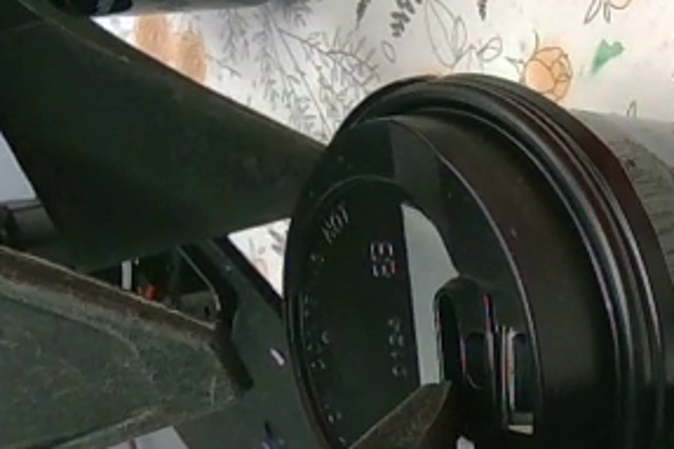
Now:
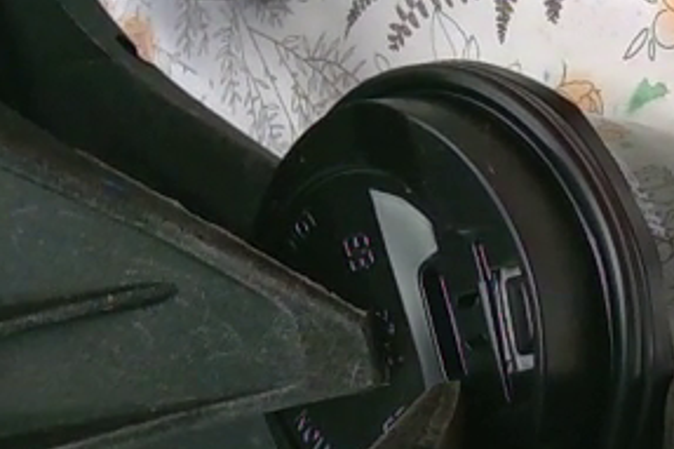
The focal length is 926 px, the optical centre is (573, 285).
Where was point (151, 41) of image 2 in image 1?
[203, 50]
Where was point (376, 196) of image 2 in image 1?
moved
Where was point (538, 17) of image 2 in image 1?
out of view
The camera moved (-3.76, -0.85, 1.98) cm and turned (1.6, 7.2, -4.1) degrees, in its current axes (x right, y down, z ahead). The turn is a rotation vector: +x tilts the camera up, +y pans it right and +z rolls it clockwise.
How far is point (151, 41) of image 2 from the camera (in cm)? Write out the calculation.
Same point in image 1: (203, 50)
Lens distortion: small
Without the rotation = (203, 50) rotated by (-1.6, -7.2, 4.1) degrees = (82, 33)
Shift in x = 82 - 151 = -69 px
Pixels from centre = 82 - 573 = -491 px
Depth = (focal length × move right - pixels from centre × move ahead) / shift = (926 × (-3.76) - (-491) × 1.98) / (-69) = (-3481.76 - (-972.18)) / (-69) = -2509.58 / (-69) = 36.4 cm
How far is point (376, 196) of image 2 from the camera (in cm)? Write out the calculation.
Same point in image 1: it moved, so can't triangulate
Depth ≈ 14.9 cm
